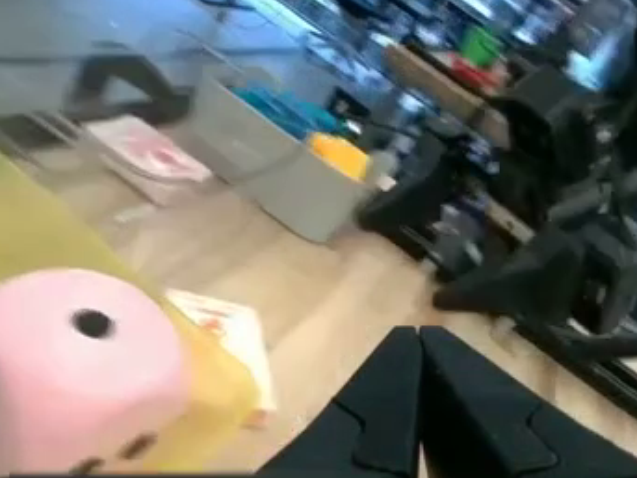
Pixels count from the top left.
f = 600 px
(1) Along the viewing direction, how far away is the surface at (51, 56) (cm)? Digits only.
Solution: 263.6
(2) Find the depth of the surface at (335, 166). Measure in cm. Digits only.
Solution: 55.6
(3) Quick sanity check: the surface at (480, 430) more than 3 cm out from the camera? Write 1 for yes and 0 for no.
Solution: 1
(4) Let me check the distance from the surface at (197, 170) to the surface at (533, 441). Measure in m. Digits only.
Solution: 0.555
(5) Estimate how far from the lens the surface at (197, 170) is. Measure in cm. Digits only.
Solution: 59.3
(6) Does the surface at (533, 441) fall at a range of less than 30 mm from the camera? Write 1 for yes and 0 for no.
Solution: 0
